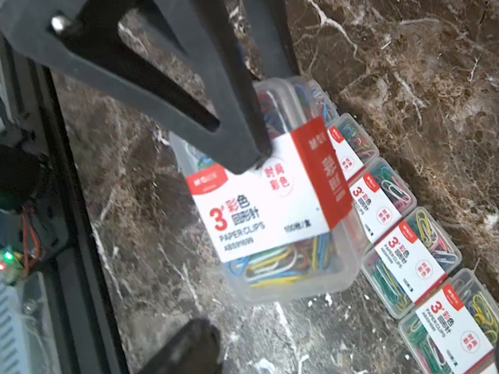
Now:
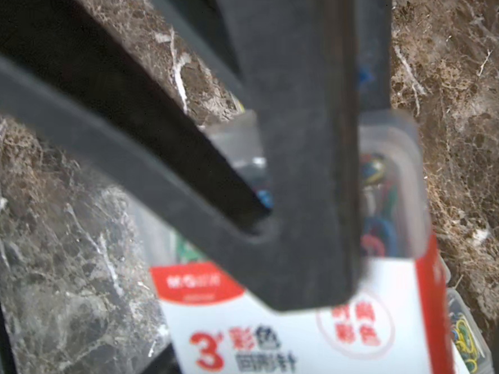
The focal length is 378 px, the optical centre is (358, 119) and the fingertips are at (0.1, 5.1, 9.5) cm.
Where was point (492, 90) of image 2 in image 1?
[484, 91]
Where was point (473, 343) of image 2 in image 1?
[492, 316]
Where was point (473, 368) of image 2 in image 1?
[494, 339]
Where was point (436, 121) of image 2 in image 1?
[437, 127]
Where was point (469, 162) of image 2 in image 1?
[472, 157]
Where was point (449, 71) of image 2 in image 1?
[443, 82]
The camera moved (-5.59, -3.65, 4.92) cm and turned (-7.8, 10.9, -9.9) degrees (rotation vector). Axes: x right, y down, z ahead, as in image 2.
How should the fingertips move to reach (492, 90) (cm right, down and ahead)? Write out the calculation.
In image 1: (484, 91)
Lens distortion: small
Corrected for the turn = (484, 91) rotated by (7.8, -10.9, 9.9) degrees = (417, 57)
Parallax in x = 417 - 492 = -75 px
Pixels from centre = 417 - 358 = 59 px
Depth = (focal length × move right - pixels from centre × move ahead) / parallax = (378 × (-5.59) - 59 × 4.92) / (-75) = (-2113.02 - 290.28) / (-75) = -2403.3 / (-75) = 32.0 cm
Right of the camera ≈ 11.4 cm
Down from the camera ≈ -2.3 cm
Offset = (right, down, depth) - fingertips = (11.4, -2.3, 32.0) - (0.1, 5.1, 9.5) = (11.3, -7.4, 22.5) cm
Would closing now pinch that exact spot? no
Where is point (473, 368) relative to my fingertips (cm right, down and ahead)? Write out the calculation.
In image 1: (494, 339)
Lens distortion: small
Corrected for the turn = (494, 339) rotated by (7.8, -10.9, 9.9) degrees = (380, 280)
Parallax in x = 380 - 473 = -93 px
Pixels from centre = 380 - 358 = 22 px
Depth = (focal length × move right - pixels from centre × move ahead) / parallax = (378 × (-5.59) - 22 × 4.92) / (-93) = (-2113.02 - 108.24) / (-93) = -2221.26 / (-93) = 23.9 cm
Right of the camera ≈ 7.3 cm
Down from the camera ≈ 14.7 cm
Offset = (right, down, depth) - fingertips = (7.3, 14.7, 23.9) - (0.1, 5.1, 9.5) = (7.2, 9.6, 14.4) cm
Would closing now pinch that exact spot? no
